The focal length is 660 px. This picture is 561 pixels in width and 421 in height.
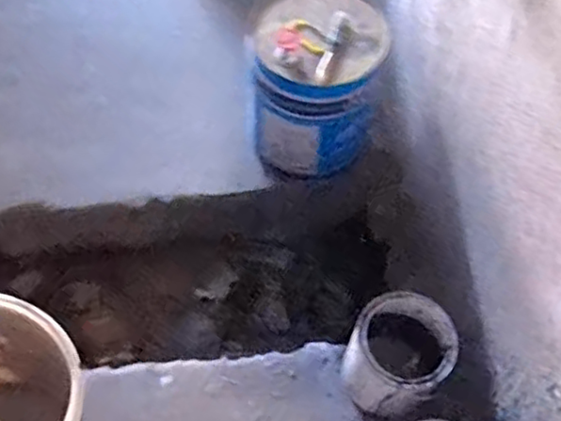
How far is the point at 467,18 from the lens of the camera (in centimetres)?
108.6

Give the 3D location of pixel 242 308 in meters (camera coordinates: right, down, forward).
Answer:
(-0.095, 0.244, 1.634)

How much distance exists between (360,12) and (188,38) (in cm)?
56.3

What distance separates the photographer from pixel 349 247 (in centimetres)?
164.1

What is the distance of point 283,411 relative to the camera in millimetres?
1229

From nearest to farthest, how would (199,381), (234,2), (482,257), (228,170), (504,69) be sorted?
1. (504,69)
2. (482,257)
3. (199,381)
4. (228,170)
5. (234,2)

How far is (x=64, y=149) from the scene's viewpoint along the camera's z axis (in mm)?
1613

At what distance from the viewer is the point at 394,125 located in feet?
4.918

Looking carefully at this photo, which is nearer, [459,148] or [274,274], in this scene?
[459,148]

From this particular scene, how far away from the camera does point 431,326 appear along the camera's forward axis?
1.155m

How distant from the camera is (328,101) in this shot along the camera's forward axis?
130.2cm

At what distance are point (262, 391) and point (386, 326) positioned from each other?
269 mm

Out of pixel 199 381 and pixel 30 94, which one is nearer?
pixel 199 381

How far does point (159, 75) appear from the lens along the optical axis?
1.676 m

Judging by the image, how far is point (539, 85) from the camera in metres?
0.898

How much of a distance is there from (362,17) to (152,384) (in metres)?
0.816

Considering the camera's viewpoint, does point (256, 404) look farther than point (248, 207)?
No

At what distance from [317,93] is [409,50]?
241 millimetres

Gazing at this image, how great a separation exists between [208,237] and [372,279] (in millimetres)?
415

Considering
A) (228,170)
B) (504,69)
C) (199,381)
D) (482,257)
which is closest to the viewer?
(504,69)

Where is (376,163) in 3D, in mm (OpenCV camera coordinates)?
(230, -112, 1565)

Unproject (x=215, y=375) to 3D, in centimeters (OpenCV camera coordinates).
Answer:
(-12.8, 32.2, 128.2)

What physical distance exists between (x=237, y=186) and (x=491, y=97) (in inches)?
28.74
